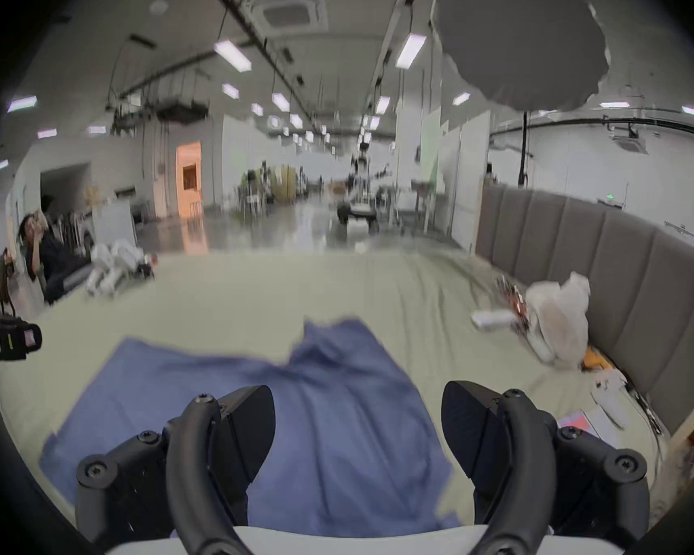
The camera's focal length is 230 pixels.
### What is the distance between the camera and pixel <560, 311>?
Roughly 33.2 cm from the viewpoint.

### what is distance between pixel <560, 311> and pixel <364, 296>
Somewhere around 49.0 cm.

### Is pixel <288, 178> further away from the camera than pixel <419, 198>? True or false?
true

